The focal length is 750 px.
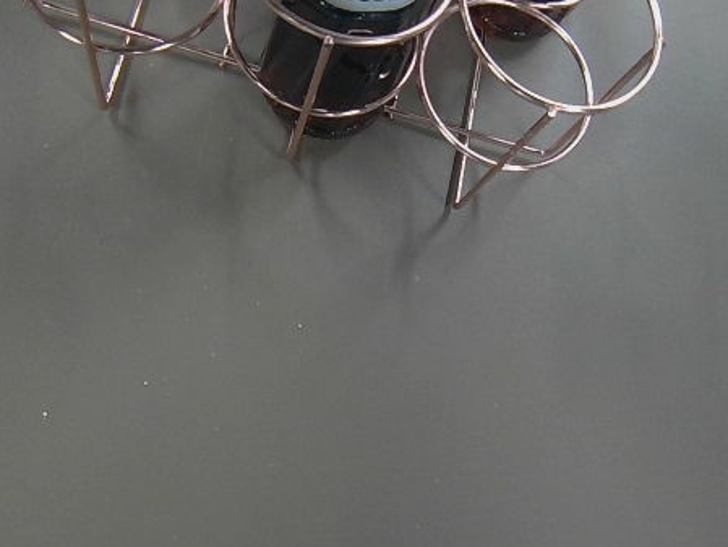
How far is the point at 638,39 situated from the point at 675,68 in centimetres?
2.9

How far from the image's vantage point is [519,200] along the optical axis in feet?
1.324

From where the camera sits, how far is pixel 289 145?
36.9 centimetres

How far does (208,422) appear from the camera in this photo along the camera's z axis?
0.340m

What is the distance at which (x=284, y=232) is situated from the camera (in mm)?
370

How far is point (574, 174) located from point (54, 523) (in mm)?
309

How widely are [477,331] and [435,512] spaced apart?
91 mm

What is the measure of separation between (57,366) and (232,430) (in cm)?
8.1

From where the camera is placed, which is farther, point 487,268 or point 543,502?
point 487,268

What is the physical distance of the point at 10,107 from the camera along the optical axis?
0.355 meters

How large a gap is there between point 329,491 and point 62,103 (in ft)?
0.720

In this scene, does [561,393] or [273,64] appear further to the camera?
[561,393]

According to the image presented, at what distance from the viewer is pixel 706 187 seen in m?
0.433

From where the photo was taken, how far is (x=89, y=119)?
0.362 m

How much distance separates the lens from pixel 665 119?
0.438 metres

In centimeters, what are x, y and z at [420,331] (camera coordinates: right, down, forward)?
(2.8, 2.9, 37.3)

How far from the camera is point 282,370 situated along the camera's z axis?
353 mm

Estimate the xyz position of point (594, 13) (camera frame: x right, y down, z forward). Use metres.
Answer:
(0.135, -0.152, 0.444)

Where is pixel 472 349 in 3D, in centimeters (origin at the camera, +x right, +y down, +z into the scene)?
(5.5, 3.8, 37.7)

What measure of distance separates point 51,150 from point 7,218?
37mm

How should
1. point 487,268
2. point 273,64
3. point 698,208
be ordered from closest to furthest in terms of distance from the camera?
point 273,64 < point 487,268 < point 698,208

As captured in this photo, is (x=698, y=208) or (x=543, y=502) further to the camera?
(x=698, y=208)

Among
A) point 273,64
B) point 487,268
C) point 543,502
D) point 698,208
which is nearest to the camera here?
point 273,64
